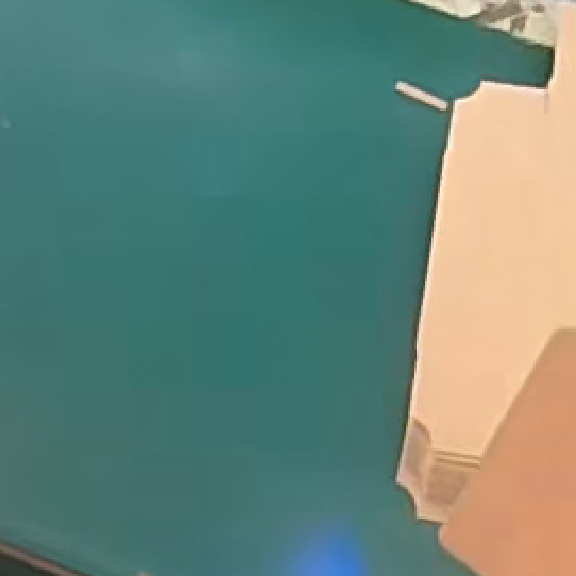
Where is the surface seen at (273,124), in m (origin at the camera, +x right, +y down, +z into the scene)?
(-0.008, -0.087, 0.634)

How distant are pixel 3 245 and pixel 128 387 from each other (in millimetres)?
98

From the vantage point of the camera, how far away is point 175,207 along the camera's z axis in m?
0.61

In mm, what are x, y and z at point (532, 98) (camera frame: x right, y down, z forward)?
(128, -99, 618)

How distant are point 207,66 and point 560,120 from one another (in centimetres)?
19.0

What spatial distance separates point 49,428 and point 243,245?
0.13 metres

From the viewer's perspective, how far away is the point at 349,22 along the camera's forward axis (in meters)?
0.67

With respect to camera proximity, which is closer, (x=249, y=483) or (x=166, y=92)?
(x=249, y=483)

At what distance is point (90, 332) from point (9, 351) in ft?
0.12

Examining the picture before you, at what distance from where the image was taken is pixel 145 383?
576 mm

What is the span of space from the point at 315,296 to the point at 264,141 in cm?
9.2

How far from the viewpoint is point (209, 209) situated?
0.61 metres

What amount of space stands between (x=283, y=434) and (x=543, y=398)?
35.2cm

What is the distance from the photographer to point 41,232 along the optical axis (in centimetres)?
60.6

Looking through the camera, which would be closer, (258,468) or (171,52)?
(258,468)

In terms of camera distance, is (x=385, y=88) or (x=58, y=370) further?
(x=385, y=88)

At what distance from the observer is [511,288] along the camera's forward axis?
1.886 ft

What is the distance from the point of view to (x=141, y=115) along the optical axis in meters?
0.63

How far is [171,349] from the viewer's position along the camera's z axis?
0.58 meters

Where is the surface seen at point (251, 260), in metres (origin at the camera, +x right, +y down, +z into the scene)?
(-0.018, -0.014, 0.602)

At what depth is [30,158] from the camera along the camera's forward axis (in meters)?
0.62
